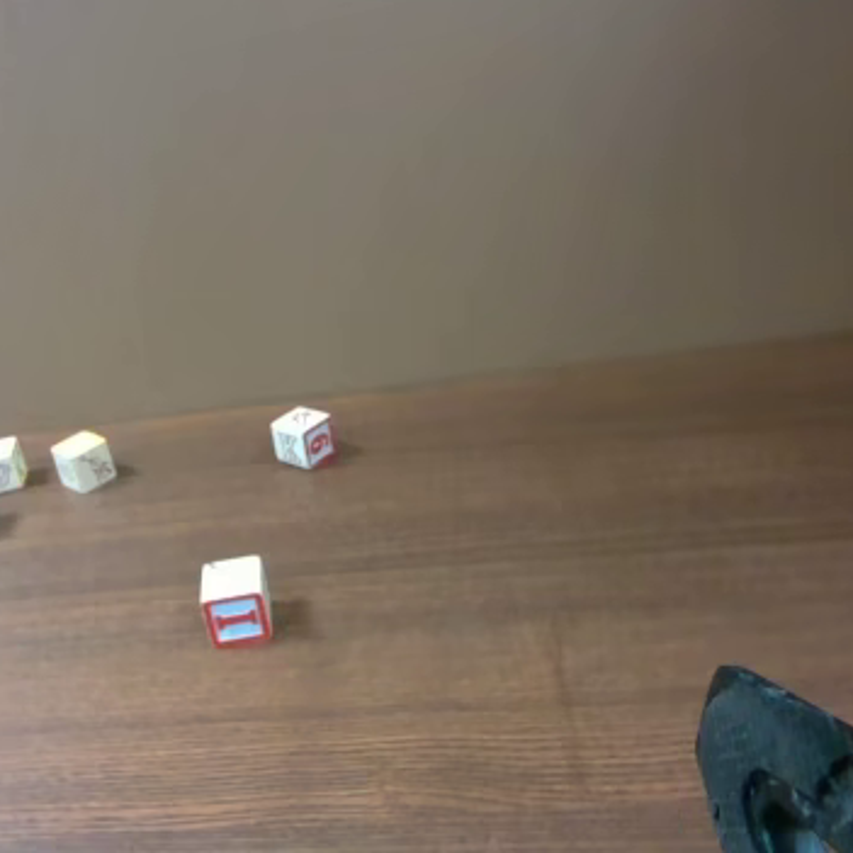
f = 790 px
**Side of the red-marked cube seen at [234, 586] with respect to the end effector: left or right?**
left

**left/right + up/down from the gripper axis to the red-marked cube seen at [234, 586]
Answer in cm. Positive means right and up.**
(-4.4, -16.4)

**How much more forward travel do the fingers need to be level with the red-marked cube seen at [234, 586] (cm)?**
24.1

